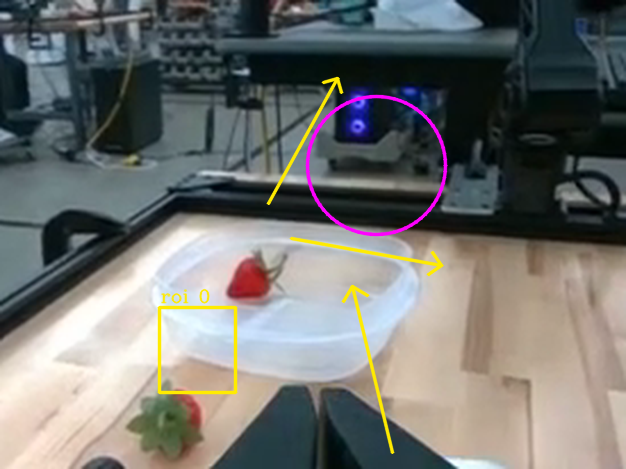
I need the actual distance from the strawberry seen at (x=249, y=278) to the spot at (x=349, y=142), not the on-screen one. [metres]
3.01
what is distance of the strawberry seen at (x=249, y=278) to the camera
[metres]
0.56
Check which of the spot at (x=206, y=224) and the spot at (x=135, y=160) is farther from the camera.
spot at (x=135, y=160)
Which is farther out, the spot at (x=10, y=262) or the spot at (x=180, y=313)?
spot at (x=10, y=262)
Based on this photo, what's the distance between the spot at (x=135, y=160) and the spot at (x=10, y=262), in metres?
1.46
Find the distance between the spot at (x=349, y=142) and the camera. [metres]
3.53
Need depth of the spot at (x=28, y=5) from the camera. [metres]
3.84
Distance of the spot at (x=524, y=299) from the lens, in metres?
0.59
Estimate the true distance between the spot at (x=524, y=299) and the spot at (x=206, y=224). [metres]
0.34
